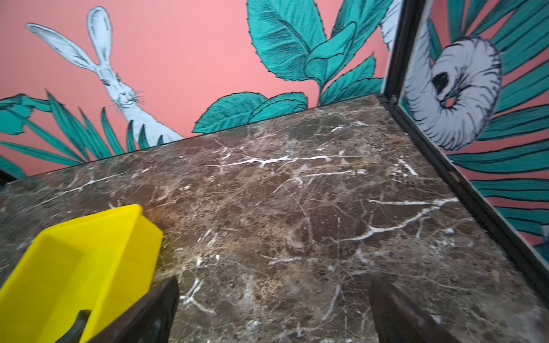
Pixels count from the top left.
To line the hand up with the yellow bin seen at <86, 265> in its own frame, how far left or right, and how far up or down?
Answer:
Left by 0.314 meters, then down by 0.184 meters.
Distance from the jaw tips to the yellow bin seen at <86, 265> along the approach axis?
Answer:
0.161 meters.
